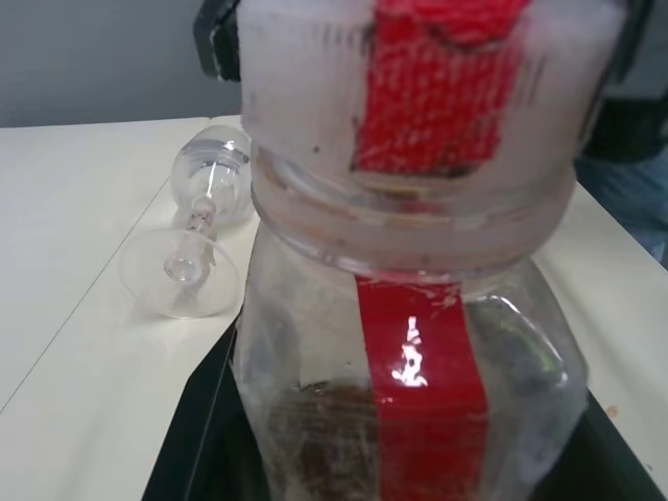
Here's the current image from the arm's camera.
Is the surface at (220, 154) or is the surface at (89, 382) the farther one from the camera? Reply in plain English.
The surface at (220, 154) is more distant.

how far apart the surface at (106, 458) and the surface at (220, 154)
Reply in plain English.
Approximately 23.5 cm.

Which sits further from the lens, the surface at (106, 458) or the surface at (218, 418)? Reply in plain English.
the surface at (106, 458)

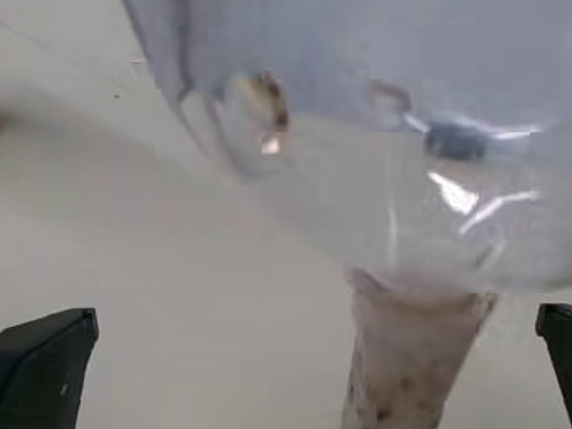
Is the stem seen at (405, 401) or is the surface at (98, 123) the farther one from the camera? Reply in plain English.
The surface at (98, 123) is more distant.

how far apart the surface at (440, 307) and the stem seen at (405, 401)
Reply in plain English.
Approximately 1.8 cm.

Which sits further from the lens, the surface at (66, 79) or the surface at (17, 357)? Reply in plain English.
the surface at (66, 79)

